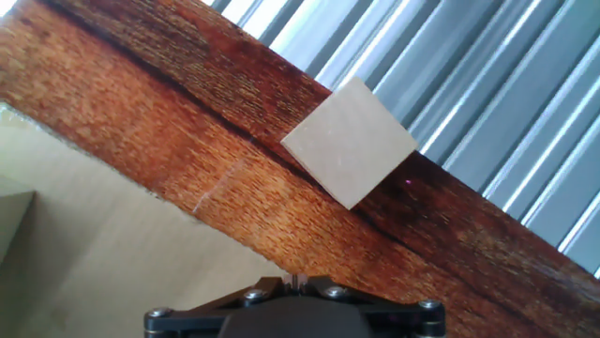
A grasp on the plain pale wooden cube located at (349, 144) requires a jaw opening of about 6 cm.
